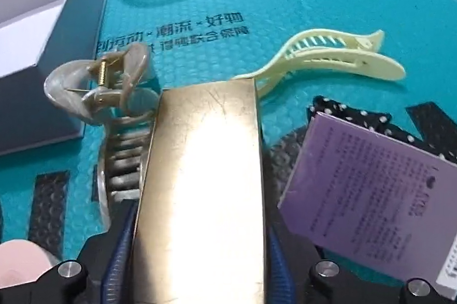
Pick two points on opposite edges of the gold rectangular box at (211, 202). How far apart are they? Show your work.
Actual size: about 4.4 cm
Edge pixels: (139, 202), (264, 202)
Size in the image = 264 - 139 = 125 px
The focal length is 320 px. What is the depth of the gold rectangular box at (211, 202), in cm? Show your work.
Depth = focal length * actual size / size in the image = 320 * 4.4 / 125 = 11.3 cm
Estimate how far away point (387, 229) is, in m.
0.101
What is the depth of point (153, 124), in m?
0.135
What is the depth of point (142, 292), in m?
0.089
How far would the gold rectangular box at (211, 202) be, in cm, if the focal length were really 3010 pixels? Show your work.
Depth = focal length * actual size / size in the image = 3010 * 4.4 / 125 = 106.0 cm
